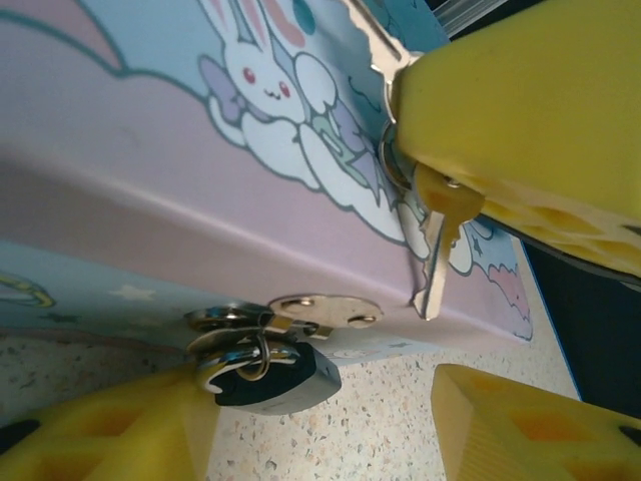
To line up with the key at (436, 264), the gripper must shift right.
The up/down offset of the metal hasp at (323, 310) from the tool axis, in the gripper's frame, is 1.4 inches up.
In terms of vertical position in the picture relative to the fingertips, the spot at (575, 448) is further down.
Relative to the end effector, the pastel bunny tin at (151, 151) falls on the left.
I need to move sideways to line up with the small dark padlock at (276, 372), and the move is 0.4 inches left.
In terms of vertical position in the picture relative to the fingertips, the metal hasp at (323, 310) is further up.
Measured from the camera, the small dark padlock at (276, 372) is 3.0 inches away.
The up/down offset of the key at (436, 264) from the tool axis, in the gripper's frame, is 1.6 inches up.
